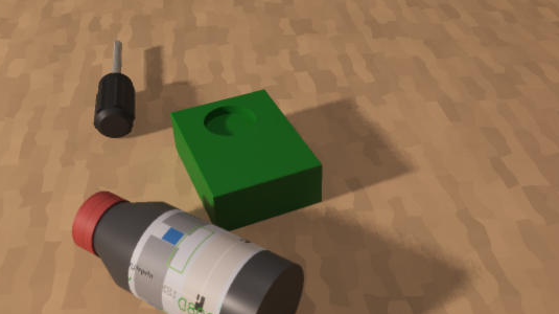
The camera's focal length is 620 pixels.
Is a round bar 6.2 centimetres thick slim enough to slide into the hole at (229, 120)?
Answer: no
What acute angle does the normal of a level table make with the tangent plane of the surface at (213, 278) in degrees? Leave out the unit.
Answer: 59
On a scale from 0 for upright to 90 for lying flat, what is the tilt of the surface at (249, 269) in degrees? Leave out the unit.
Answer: 86
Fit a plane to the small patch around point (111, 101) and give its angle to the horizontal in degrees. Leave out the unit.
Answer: 8
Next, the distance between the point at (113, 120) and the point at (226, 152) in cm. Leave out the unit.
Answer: 8.8
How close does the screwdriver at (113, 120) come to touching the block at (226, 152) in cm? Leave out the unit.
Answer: 3.0
